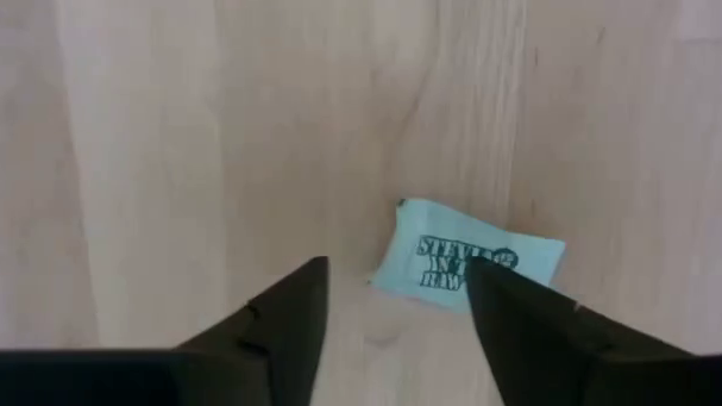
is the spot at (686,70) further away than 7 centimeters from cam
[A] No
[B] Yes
B
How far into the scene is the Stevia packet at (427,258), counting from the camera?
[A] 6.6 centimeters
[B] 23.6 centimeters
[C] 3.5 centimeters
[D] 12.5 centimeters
D
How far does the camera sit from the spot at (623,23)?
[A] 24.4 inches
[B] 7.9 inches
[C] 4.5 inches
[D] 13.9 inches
C
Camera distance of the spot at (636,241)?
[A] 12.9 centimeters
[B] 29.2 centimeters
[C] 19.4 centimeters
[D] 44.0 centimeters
A
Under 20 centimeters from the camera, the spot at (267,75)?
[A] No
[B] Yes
B
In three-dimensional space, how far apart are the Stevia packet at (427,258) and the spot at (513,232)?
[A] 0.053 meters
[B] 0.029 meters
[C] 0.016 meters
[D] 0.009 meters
B
